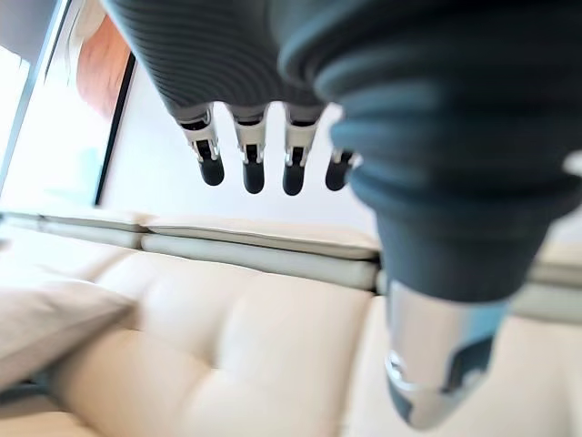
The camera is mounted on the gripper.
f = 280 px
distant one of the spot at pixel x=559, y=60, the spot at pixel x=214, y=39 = spot at pixel x=214, y=39
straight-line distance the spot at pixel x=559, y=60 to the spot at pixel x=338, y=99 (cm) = 3.8
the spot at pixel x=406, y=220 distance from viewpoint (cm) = 6.1
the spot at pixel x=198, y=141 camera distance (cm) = 15.0
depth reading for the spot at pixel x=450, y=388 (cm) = 7.9
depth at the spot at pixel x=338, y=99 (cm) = 6.6
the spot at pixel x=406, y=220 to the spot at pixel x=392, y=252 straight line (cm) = 1.2
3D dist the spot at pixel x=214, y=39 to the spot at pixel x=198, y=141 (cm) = 7.9
